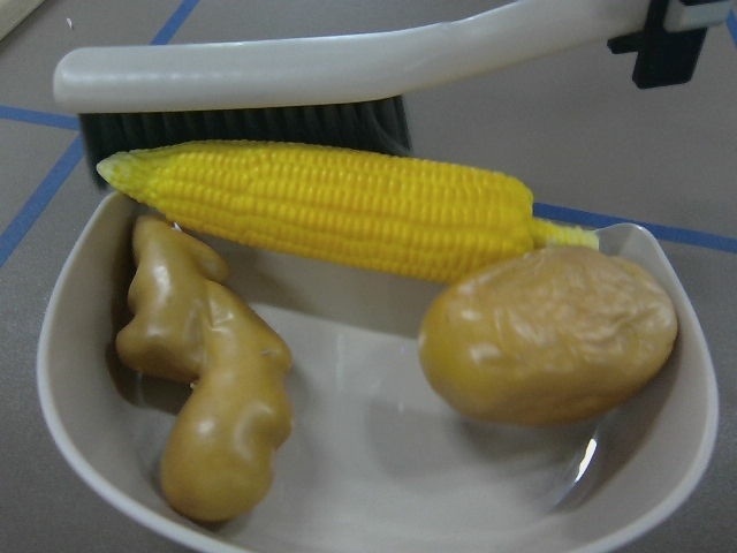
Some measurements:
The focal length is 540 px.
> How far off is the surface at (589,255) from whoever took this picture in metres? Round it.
0.19 metres
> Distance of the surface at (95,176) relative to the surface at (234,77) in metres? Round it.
0.08 metres
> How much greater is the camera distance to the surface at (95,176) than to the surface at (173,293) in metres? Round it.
0.04 metres
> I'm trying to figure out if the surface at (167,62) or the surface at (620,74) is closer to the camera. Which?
the surface at (167,62)
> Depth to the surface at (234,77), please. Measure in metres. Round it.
0.19 metres
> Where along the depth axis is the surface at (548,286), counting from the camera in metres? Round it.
0.18 metres
